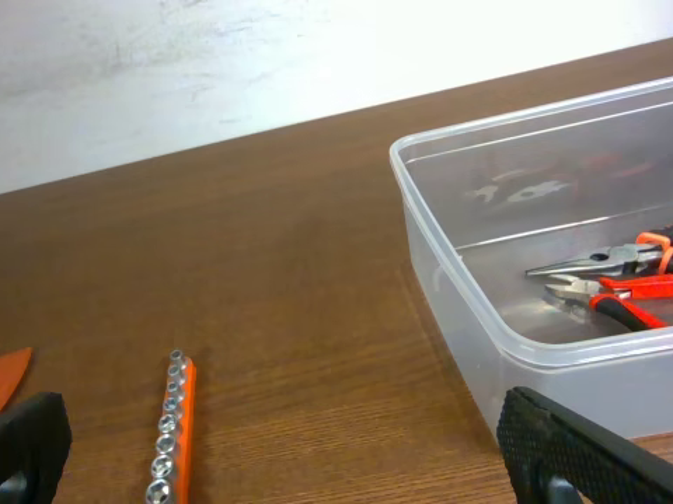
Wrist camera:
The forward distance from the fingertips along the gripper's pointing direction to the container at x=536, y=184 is 0.239 m.
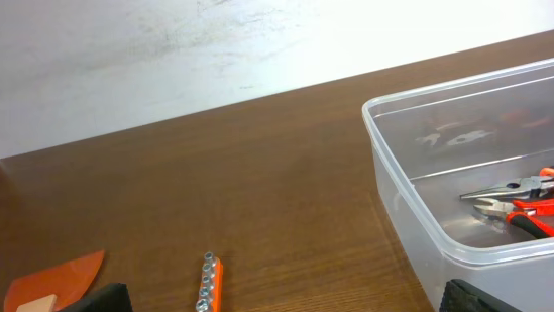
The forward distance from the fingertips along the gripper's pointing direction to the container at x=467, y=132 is 0.239 m.
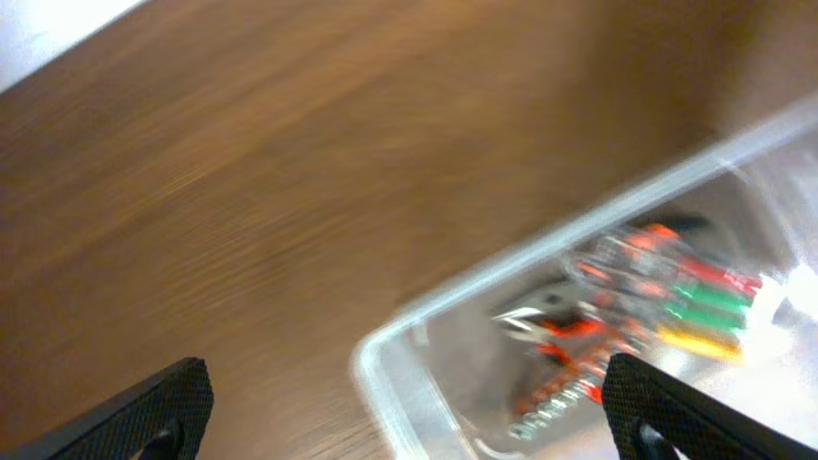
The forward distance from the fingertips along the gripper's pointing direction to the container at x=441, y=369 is 0.182 m.
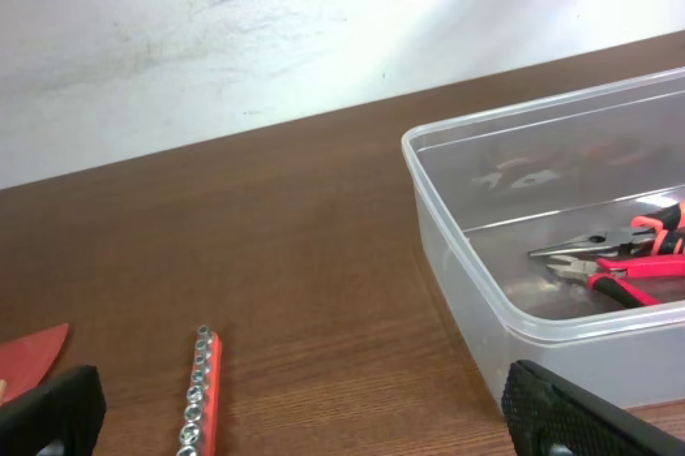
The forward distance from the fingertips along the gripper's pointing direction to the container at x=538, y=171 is 0.239 m.
